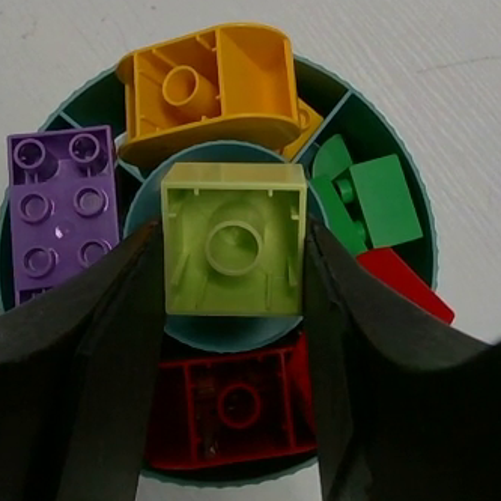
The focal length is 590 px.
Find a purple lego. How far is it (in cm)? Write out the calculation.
Pixel: (60, 203)
Endpoints: (9, 217), (116, 212)
Apparent size = √((116 - 9)² + (217 - 212)²) = 107 px
Actual size ≈ 3.2 cm
Distance = focal length × actual size / apparent size = 590 × 3.2 / 107 = 17.6 cm
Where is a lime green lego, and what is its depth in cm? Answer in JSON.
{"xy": [232, 236], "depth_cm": 13.9}
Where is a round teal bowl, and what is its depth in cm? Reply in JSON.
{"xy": [215, 477], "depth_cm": 18.2}
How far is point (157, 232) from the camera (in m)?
0.133
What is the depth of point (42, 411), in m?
0.064
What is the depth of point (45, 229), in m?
0.175
